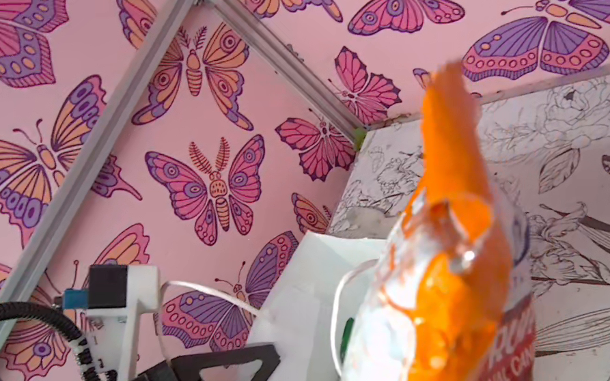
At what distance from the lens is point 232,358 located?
0.34 meters

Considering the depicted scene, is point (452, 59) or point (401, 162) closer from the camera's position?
point (452, 59)

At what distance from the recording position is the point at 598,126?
0.55 m

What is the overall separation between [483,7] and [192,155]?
0.50 meters

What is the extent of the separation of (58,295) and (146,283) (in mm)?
423

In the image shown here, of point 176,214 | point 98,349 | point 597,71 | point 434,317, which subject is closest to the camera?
point 434,317

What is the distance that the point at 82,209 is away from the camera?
2.378ft

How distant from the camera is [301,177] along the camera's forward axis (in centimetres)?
94.3

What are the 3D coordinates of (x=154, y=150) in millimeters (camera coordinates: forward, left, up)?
(789, 232, 53)

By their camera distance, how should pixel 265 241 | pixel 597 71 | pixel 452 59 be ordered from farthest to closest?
pixel 265 241 > pixel 452 59 > pixel 597 71

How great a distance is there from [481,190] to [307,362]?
13.30 inches

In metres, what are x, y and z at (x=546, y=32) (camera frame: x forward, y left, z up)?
(0.621, -0.327, 0.197)

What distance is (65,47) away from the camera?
0.74 m

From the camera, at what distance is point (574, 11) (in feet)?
1.90

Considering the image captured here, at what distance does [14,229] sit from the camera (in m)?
0.68

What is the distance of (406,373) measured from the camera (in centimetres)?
6.4

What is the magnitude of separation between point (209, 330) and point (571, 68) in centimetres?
68.8

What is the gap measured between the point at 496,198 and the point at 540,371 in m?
0.47

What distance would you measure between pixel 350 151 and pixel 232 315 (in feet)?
1.35

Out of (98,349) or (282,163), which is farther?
(282,163)

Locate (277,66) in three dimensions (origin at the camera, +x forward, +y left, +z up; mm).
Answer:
(923, 44, 210)

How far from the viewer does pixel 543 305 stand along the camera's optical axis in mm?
477

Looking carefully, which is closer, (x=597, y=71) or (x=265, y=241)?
(x=597, y=71)
